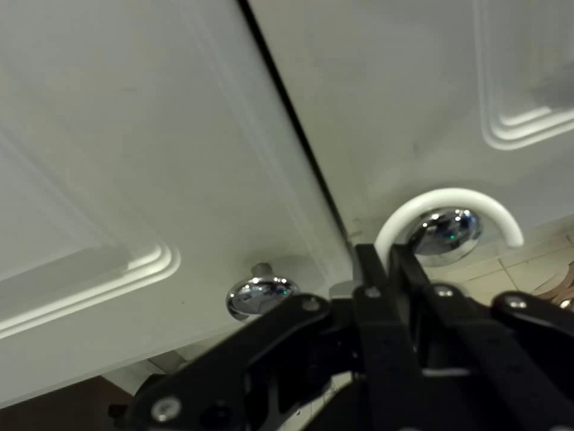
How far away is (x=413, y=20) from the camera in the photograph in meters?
0.127

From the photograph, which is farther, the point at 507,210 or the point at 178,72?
the point at 507,210

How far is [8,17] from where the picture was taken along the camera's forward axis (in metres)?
0.114

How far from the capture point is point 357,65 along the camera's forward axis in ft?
0.443

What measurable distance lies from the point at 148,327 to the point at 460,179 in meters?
0.154

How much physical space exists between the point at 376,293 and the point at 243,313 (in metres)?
0.075

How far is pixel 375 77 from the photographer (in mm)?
138

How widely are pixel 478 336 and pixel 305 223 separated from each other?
0.090 metres

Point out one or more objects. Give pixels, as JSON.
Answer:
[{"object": "white hanger", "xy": [448, 196]}]

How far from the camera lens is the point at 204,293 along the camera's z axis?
0.645ft

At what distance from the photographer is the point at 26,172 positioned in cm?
14.5

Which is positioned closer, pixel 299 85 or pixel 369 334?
pixel 369 334

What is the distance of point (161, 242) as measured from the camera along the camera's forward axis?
17.6 cm

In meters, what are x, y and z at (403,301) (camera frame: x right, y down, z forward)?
(0.038, 0.028, 0.139)

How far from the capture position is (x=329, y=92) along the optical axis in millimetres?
141

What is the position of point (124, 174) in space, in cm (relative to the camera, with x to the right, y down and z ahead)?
(-5.4, -1.4, 15.0)

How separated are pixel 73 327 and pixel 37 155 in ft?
0.310
